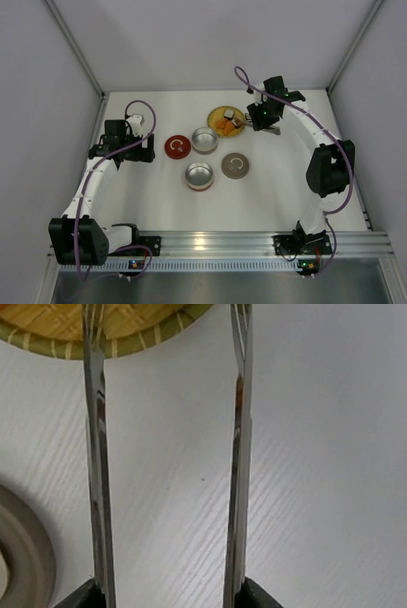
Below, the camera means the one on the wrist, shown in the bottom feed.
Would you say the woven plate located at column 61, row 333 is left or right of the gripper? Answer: left
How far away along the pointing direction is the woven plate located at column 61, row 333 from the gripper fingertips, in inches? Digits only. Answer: 5.5
